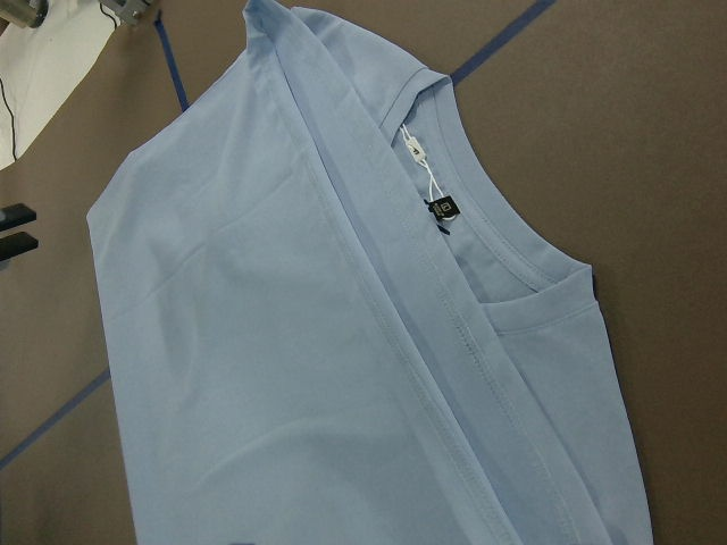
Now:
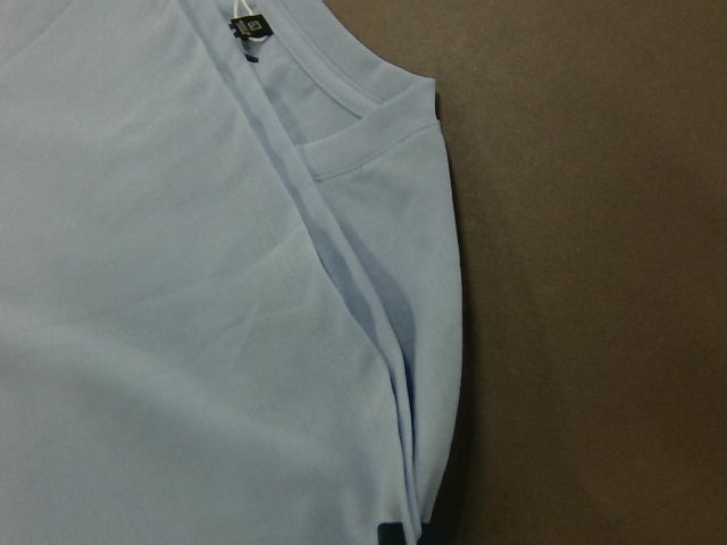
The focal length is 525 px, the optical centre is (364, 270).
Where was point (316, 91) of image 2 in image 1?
[496, 263]
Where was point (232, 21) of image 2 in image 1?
[429, 203]
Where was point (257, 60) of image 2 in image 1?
[448, 233]
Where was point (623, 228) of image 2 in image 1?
out of view
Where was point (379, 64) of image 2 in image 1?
[546, 246]
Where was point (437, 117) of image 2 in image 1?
[596, 298]
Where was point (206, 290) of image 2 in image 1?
[418, 409]
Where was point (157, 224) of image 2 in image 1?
[377, 354]
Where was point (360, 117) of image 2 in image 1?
[533, 290]
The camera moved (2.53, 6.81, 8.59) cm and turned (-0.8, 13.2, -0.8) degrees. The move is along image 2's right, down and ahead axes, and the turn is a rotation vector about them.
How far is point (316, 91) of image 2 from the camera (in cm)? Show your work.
Same point in image 1: (496, 263)
Lens distortion: small
With the camera's turn undone = (496, 263) rotated by (0.8, -13.2, 0.8) degrees = (373, 257)
Disparity in y = 257 - 91 = 166 px
Pixels from centre = 257 - 270 = -13 px
Depth = (focal length * move down - pixels from centre * move ahead) / disparity = (525 * 6.81 - (-13) * 8.59) / 166 = (3575.25 - (-111.67)) / 166 = 3686.92 / 166 = 22.2 cm
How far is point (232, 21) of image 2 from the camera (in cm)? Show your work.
Same point in image 1: (429, 203)
Lens distortion: small
With the camera's turn undone = (429, 203) rotated by (0.8, -13.2, 0.8) degrees = (308, 196)
Disparity in y = 196 - 21 = 175 px
Pixels from centre = 196 - 270 = -74 px
Depth = (focal length * move down - pixels from centre * move ahead) / disparity = (525 * 6.81 - (-74) * 8.59) / 175 = (3575.25 - (-635.66)) / 175 = 4210.91 / 175 = 24.1 cm
